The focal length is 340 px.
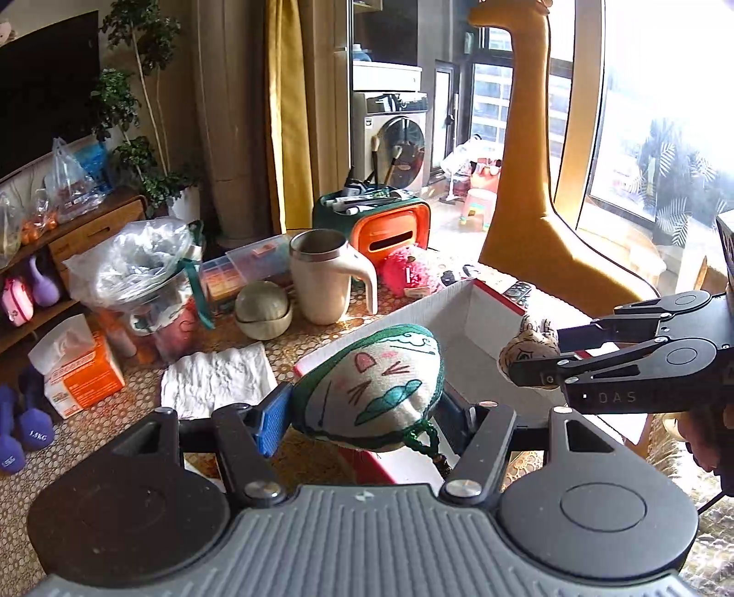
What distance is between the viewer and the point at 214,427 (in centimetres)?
8.5

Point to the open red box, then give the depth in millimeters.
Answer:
(477,307), 475 millimeters

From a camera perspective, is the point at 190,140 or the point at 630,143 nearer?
the point at 190,140

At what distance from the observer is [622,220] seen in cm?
194.9

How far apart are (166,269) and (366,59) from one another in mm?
1965

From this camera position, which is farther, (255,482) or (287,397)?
(287,397)

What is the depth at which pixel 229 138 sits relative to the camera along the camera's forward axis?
1450 millimetres

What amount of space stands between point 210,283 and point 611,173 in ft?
9.001

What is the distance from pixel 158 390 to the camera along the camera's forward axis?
1.428ft

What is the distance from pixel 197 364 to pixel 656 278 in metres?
2.120

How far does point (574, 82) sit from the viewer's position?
755 mm

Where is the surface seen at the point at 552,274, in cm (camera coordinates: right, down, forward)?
(55.3, -9.1, 89.7)

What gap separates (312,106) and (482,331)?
1418mm

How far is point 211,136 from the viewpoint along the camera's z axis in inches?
56.76

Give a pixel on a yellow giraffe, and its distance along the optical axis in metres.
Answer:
(523, 183), 0.863 metres

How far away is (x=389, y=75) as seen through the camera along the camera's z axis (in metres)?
1.658

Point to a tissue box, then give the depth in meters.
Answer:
(78, 368), 0.367 meters

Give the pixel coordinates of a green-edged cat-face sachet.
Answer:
(372, 386)

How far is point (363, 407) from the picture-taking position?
0.113 metres

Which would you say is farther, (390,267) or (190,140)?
(190,140)

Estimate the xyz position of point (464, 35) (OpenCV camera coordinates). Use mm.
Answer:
(801, -2139, 2013)

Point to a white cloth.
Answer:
(216, 381)
